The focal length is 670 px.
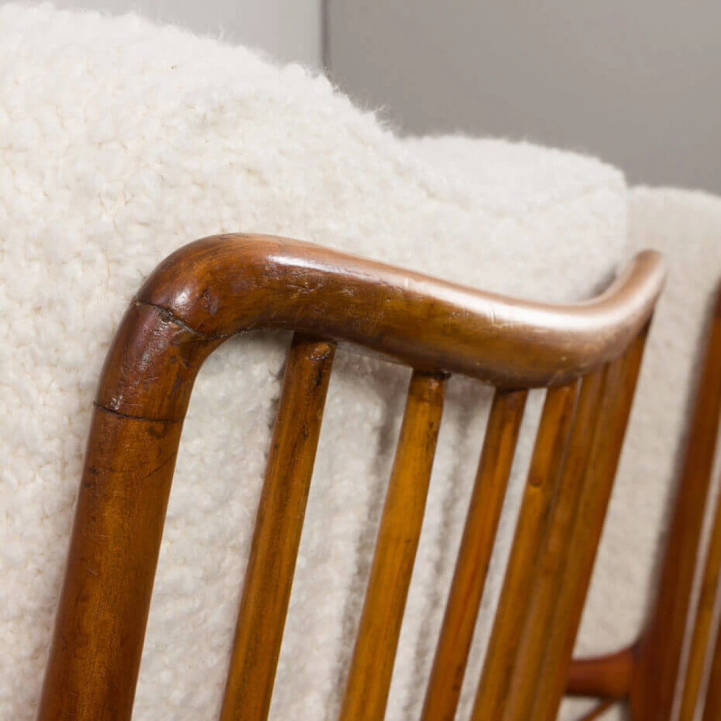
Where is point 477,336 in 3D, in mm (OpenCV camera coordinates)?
(52, -11, 297)

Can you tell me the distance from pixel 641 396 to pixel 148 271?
613 mm

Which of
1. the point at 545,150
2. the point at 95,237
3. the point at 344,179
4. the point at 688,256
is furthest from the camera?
the point at 688,256

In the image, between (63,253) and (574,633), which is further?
(574,633)

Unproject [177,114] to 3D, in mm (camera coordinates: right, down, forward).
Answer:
(-64, -87, 236)

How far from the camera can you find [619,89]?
111cm

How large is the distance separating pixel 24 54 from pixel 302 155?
11cm

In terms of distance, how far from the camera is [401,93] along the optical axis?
1.16 m

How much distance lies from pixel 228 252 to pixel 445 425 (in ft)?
0.66

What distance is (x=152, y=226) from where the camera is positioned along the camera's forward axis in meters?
0.24

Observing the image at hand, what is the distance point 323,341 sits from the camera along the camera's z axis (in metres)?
0.26

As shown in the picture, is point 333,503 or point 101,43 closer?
point 101,43

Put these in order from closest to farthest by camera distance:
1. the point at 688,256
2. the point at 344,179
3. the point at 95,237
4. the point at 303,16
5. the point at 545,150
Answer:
the point at 95,237, the point at 344,179, the point at 545,150, the point at 688,256, the point at 303,16

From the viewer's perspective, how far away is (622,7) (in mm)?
1066

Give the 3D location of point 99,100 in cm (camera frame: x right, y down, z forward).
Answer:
(-9, -9, 24)

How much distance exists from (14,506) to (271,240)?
0.45 ft

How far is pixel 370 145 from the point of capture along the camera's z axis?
0.30 meters

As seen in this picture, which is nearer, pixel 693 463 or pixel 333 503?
pixel 333 503

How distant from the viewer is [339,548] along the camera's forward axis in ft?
1.12

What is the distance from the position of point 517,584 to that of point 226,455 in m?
0.22

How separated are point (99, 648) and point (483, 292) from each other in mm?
208

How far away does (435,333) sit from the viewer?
281 millimetres

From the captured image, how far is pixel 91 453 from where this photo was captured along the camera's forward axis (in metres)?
0.22
